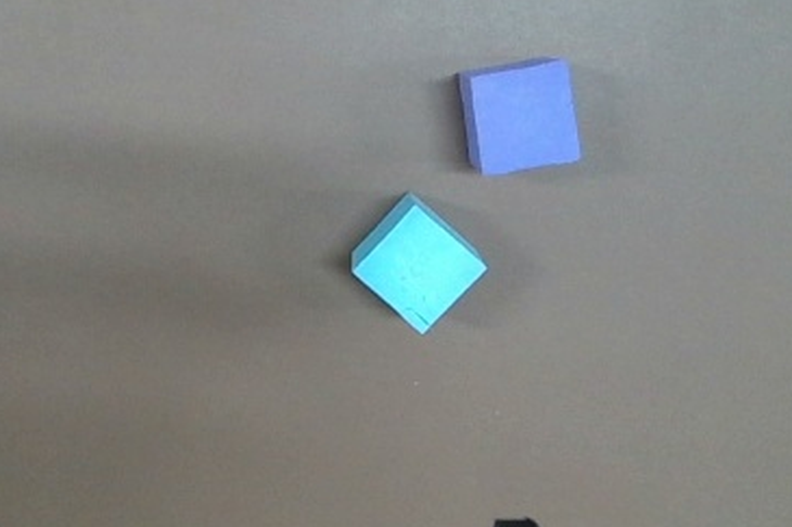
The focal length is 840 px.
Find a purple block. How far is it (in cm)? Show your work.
Position in the image: (519, 105)
Opposite edges: (465, 124), (574, 108)
Span in pixels = √((574 − 465)² + (124 − 108)²) = 110 px
Real span ≈ 6.5 cm
Distance from the camera = focal length × real span ÷ span in pixels = 840 × 6.5 ÷ 110 = 49.6 cm
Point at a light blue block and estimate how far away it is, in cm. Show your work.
Position in the image: (413, 261)
Opposite edges: (377, 228), (456, 299)
Span in pixels = √((456 − 377)² + (299 − 228)²) = 106 px
Real span ≈ 6.6 cm
Distance from the camera = focal length × real span ÷ span in pixels = 840 × 6.6 ÷ 106 = 52.3 cm
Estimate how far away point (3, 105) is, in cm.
57.8
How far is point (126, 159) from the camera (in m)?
0.580
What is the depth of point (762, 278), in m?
0.566
